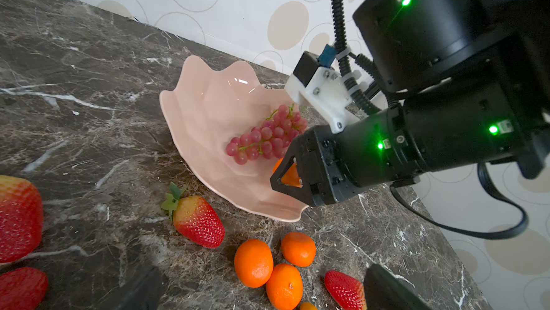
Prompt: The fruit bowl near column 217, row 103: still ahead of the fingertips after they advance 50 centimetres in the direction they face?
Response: No.

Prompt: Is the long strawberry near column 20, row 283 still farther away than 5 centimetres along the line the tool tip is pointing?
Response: No.

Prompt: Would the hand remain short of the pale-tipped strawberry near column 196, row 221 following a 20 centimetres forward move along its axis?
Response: No.

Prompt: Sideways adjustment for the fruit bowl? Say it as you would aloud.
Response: Six centimetres left.

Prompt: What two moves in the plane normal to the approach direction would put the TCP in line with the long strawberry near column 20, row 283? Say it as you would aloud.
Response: Sixteen centimetres left / four centimetres down.

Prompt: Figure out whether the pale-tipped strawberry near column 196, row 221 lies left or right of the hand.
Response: Left.

